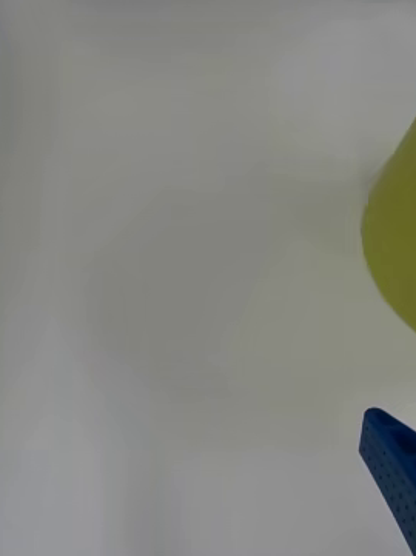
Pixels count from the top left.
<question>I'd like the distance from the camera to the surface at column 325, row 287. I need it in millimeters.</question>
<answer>396</answer>
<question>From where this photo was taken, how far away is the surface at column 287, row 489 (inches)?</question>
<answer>13.6</answer>
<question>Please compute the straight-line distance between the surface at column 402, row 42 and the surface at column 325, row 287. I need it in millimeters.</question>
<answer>225</answer>
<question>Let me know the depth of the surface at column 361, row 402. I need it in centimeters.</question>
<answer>37.1</answer>
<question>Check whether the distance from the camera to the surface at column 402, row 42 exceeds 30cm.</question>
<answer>Yep.</answer>
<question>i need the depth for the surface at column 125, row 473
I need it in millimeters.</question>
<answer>329</answer>
